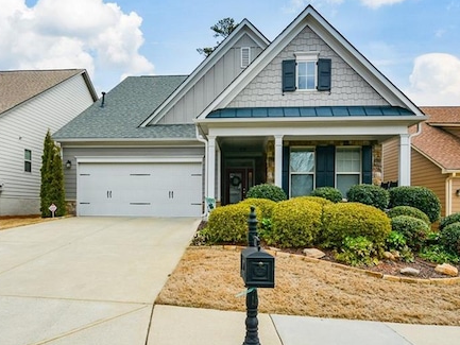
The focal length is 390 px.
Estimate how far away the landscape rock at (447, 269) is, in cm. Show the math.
Edges: (434, 267), (458, 273)
True size ≈ 41.8 cm
Apparent size = sqrt((458 - 434)^2 + (273 - 267)^2) = 25 px
Distance = focal length * true size / apparent size = 390 * 41.8 / 25 = 652.1 cm
